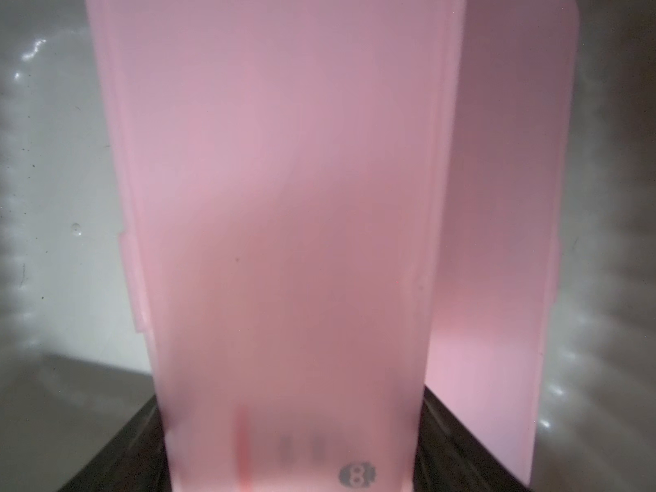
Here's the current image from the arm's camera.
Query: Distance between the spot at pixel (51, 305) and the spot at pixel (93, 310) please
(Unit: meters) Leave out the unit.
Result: 0.030
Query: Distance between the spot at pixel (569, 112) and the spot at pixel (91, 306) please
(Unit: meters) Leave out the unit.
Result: 0.274
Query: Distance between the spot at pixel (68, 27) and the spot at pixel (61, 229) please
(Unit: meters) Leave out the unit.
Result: 0.104
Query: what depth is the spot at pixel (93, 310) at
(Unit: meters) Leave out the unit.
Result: 0.157
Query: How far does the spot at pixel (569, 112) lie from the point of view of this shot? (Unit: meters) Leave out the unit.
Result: 0.140
